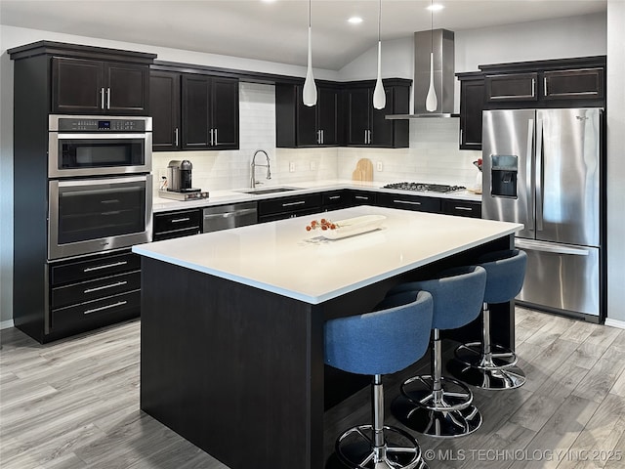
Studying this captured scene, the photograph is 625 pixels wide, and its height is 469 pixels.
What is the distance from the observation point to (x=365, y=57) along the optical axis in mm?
6922

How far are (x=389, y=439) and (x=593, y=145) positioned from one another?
3.04 metres

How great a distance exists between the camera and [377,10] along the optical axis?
206 inches

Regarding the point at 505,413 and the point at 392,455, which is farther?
the point at 505,413

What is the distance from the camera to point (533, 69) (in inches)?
192

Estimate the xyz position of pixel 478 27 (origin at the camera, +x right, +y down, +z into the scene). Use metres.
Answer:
(1.75, -2.19, 5.93)

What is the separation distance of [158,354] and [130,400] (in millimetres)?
504

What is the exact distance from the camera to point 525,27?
222 inches

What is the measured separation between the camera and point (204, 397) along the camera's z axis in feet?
9.09

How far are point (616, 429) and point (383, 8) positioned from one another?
391cm

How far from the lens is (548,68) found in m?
4.80

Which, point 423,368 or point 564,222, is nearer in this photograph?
point 423,368

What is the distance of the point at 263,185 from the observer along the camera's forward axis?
6562 mm

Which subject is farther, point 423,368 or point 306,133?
point 306,133

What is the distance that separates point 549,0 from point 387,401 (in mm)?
3695

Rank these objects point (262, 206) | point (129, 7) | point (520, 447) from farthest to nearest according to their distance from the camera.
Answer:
point (262, 206) > point (129, 7) > point (520, 447)

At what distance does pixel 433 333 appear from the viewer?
3.22 meters

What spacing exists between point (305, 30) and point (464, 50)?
5.78 ft

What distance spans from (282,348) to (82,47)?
116 inches

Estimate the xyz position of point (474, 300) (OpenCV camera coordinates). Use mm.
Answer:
(834, 340, 2891)

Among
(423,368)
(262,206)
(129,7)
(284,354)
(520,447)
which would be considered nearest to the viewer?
(284,354)

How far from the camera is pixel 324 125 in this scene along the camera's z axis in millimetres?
6789

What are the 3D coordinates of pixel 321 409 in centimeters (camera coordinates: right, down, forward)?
(4, 74, 235)
